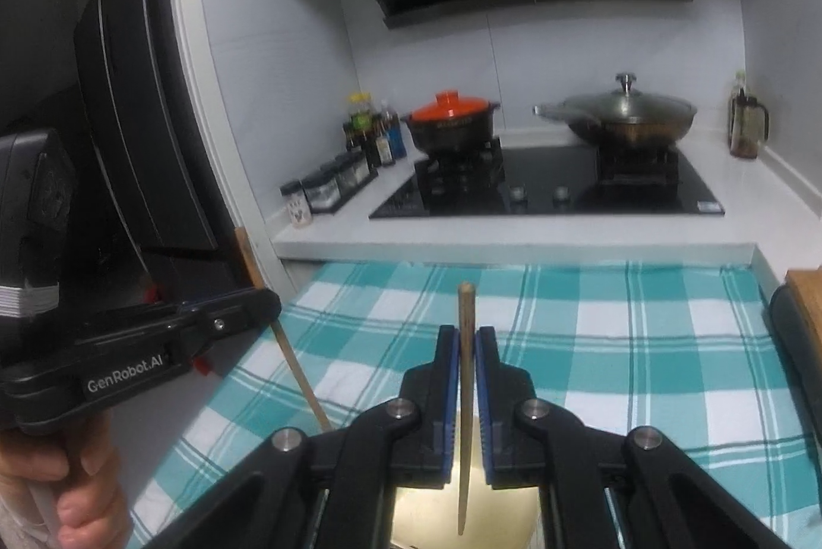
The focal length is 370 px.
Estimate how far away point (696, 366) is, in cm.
38.1
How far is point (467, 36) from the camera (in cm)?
98.0
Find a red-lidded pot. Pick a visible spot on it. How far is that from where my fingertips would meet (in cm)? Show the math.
Where the fingertips would meet: pixel (467, 339), depth ~ 12.9 cm
Red-lidded pot: pixel (455, 124), depth ~ 78.9 cm
Forward = object depth - fingertip depth = 78.9 - 12.9 = 66.0 cm
Right of the fingertips ~ -2.0 cm
Down from the fingertips ~ -29.3 cm
Distance = sqrt(forward**2 + right**2 + down**2) = sqrt(66.0**2 + (-2.0)**2 + (-29.3)**2) = 72.2 cm
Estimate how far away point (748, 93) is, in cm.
74.4
